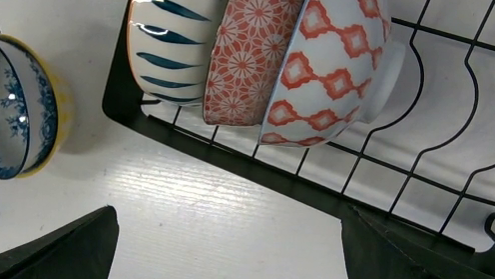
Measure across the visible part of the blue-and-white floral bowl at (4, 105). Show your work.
Actual size ≈ 11.6 cm
Opposite edges: (3, 37), (3, 178)
Apparent size = 178 − 37 = 141 px
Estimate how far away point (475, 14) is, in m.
0.256
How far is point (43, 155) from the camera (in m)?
0.321
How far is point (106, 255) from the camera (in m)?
0.139
